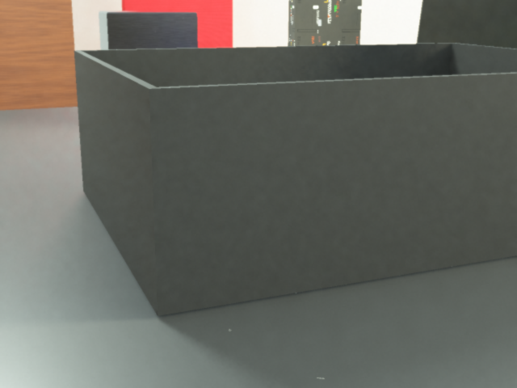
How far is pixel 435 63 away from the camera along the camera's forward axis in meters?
0.69

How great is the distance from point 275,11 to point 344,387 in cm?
332.8

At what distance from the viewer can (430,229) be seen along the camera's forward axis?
16.35 inches

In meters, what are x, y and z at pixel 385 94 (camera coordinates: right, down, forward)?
(0.071, -0.056, 0.378)

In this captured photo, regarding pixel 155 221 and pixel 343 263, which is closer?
pixel 155 221

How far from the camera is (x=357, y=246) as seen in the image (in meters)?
0.40

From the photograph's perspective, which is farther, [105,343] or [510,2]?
[510,2]

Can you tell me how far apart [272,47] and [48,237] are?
0.27 metres

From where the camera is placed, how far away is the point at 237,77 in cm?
61.3

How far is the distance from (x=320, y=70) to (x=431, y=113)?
26.2 cm

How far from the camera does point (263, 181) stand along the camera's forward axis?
36.3 cm

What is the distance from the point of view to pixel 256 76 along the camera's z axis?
0.62 metres

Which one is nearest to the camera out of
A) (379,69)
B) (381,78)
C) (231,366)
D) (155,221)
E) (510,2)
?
(231,366)

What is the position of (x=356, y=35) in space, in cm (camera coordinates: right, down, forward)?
(11.7, -18.8, 80.6)

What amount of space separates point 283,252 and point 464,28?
0.53 meters

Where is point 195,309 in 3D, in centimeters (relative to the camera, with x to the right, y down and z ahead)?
(-3.4, 6.2, 36.8)

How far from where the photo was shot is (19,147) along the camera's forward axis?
766 mm

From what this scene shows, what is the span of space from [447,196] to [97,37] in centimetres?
335.4

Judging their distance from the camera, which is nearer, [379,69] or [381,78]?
[381,78]

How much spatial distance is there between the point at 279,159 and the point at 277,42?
127.50 inches

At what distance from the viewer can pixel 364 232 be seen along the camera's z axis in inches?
15.64

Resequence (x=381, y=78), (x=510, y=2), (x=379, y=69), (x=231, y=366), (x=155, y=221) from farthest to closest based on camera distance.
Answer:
(x=510, y=2) > (x=379, y=69) > (x=381, y=78) > (x=155, y=221) > (x=231, y=366)

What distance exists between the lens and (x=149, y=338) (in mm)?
340
